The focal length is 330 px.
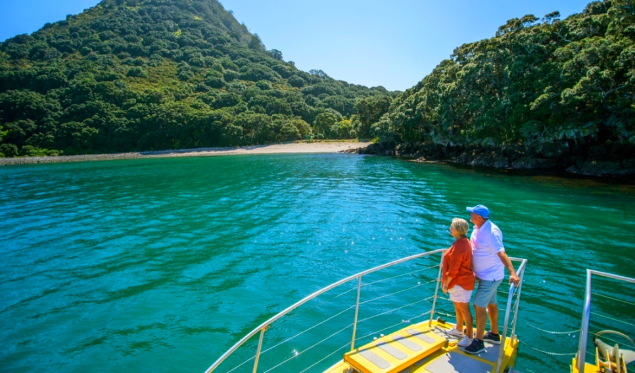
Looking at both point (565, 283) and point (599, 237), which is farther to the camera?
point (599, 237)

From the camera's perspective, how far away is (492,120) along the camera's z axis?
37812 mm

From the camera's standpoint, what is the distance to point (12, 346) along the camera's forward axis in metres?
7.96

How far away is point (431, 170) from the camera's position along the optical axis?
40.4m

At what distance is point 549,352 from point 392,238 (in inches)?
337

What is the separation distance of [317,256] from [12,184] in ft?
144

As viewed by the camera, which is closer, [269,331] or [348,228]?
[269,331]

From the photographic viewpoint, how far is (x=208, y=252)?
13922 millimetres

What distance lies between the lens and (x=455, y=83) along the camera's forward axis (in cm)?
4350

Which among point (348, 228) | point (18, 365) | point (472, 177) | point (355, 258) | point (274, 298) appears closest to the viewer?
point (18, 365)

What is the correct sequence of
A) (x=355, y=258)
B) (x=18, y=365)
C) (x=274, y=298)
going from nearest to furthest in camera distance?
1. (x=18, y=365)
2. (x=274, y=298)
3. (x=355, y=258)

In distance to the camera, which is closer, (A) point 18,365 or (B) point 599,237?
(A) point 18,365

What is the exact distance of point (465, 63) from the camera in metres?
47.7

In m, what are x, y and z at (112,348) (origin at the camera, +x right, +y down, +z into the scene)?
(-4.82, 3.81, 7.80)

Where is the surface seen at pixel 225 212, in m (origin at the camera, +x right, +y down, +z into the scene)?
(-5.87, 1.64, 21.20)

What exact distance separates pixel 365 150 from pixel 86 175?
52412 mm

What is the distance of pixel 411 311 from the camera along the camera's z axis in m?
9.18

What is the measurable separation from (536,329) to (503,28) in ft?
144

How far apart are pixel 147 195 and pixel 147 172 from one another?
21918mm

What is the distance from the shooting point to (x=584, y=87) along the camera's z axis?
27.4m

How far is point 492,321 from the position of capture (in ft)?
17.4

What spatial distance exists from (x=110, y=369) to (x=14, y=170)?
71.7m

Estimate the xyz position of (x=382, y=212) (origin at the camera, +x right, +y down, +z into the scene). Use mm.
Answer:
(3993, 1622, 20422)
